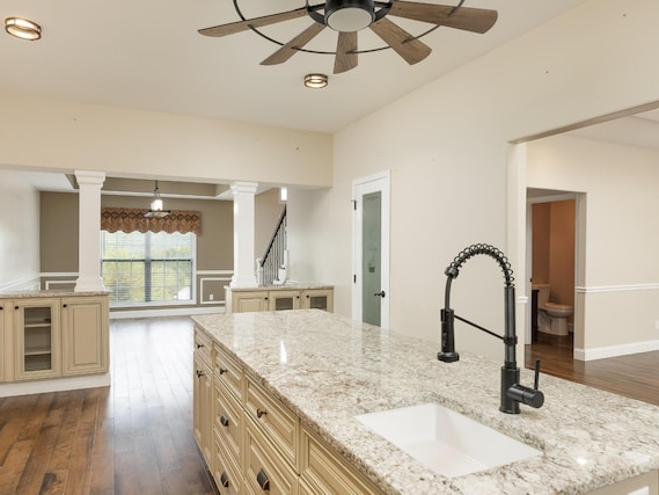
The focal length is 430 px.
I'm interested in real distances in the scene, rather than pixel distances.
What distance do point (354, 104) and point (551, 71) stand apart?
1.93m

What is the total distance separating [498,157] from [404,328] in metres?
1.70

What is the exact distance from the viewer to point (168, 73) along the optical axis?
3.43 m

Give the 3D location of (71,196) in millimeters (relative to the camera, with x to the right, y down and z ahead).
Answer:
(-4901, -966, 8106)

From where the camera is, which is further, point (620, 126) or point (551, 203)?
point (551, 203)

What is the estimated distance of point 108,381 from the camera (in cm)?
435

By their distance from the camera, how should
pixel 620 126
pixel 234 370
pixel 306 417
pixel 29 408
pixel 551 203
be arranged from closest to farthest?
pixel 306 417 → pixel 234 370 → pixel 29 408 → pixel 620 126 → pixel 551 203

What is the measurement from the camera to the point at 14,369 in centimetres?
395

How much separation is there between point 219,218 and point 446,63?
6.77 metres

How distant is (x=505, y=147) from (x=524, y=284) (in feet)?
10.2

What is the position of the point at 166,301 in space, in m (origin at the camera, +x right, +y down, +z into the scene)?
(-3.36, 1.12, 8.85)

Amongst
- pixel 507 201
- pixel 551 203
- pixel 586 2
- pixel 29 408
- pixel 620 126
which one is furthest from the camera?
pixel 551 203

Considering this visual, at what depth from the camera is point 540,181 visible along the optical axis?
16.9ft

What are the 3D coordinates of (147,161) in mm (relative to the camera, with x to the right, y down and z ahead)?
(-1870, -880, 4413)

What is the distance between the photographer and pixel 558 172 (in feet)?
17.2

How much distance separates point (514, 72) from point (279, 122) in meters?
2.61

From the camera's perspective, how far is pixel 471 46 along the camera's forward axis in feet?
9.86

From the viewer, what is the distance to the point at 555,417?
1.21 m

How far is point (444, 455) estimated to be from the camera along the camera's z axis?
51.4 inches

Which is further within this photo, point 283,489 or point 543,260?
point 543,260

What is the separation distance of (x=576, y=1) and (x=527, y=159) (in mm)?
2811

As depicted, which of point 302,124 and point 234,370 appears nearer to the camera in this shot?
point 234,370

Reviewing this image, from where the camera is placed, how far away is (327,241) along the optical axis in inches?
213
